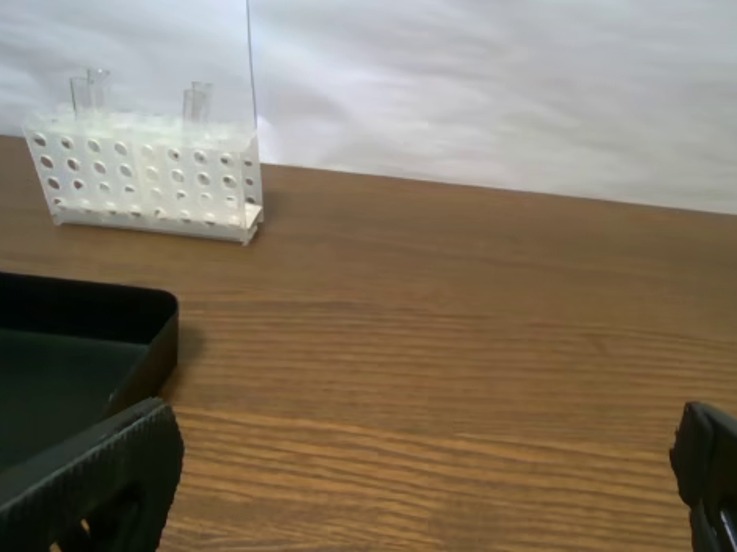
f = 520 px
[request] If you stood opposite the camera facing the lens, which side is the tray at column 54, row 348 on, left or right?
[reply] Right.
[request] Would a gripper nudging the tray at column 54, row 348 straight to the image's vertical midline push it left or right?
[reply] Right.
